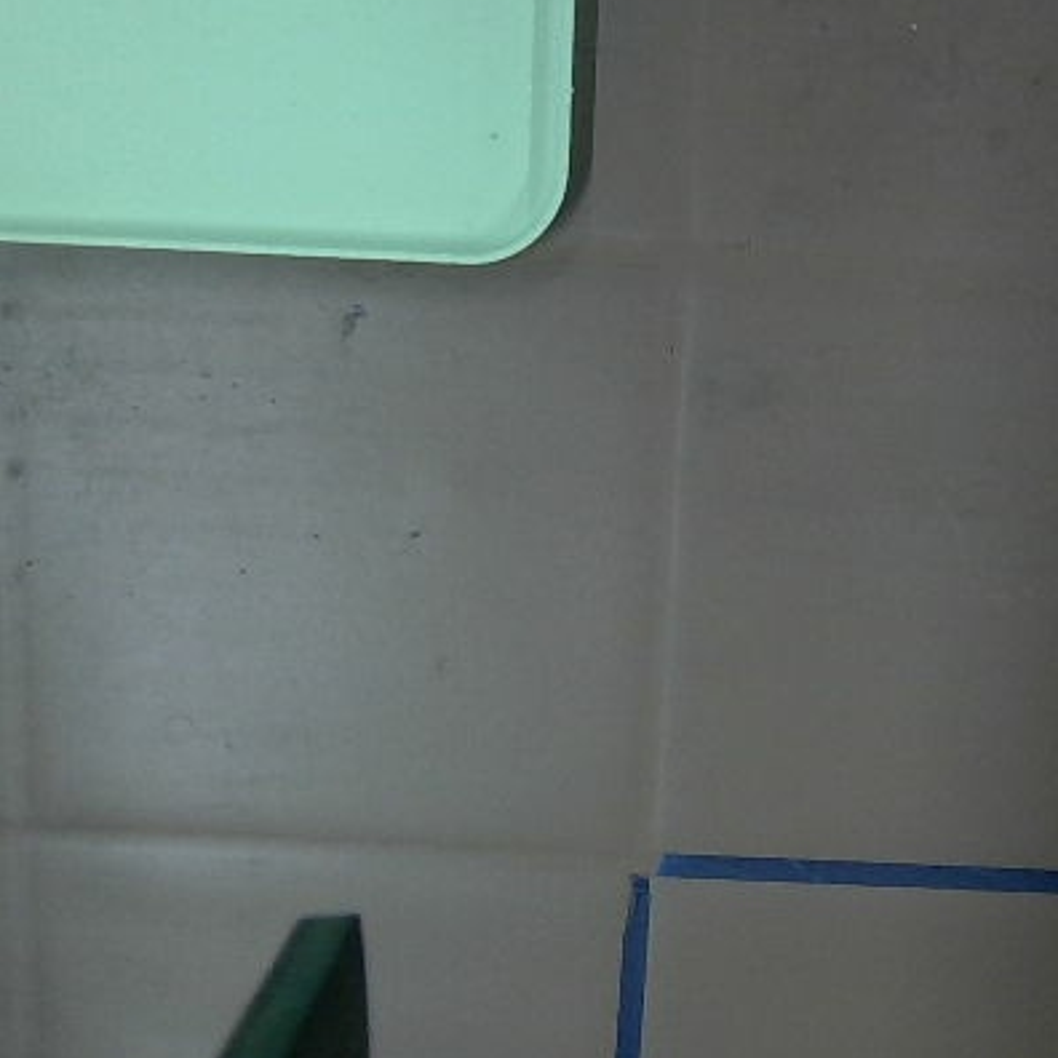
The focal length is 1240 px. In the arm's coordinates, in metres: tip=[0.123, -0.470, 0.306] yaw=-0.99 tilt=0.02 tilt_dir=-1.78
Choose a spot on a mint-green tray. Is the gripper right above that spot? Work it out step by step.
Mint-green tray: at (303, 52)
Where the gripper would land: (672, 554)
Offset right in the image ≈ -0.126 m
Offset up in the image ≈ 0.182 m
Image right, in the arm's axes = (cos(yaw), sin(yaw)) = (cos(-0.99), sin(-0.99)) = (0.549, -0.836)
Image up, in the arm's axes = (-sin(yaw), cos(yaw)) = (0.836, 0.549)
Move = offset right × image right + offset up × image up = -0.126 × (0.549, -0.836) + 0.182 × (0.836, 0.549) = (0.083, 0.205) m
Goal = tip + move = (0.123, -0.470) + (0.083, 0.205) = (0.206, -0.265) m
Length of the move = √(0.083² + 0.205²) = 0.221 m
Lined up (within 0.02 m)? 0.221 ≥ 0.02, so no
